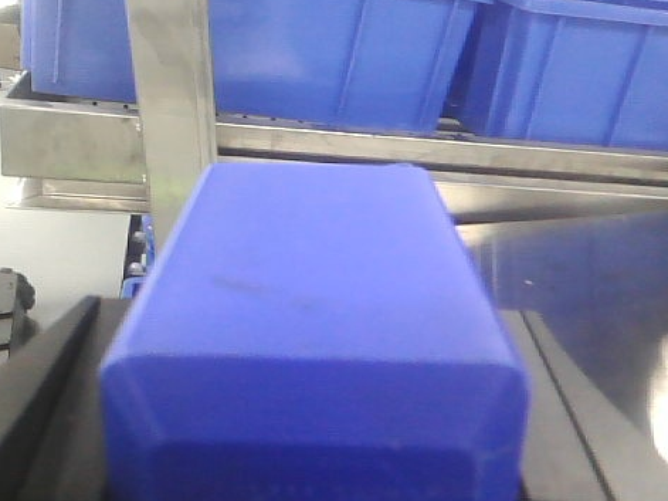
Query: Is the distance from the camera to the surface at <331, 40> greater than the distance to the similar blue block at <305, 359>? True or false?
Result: True.
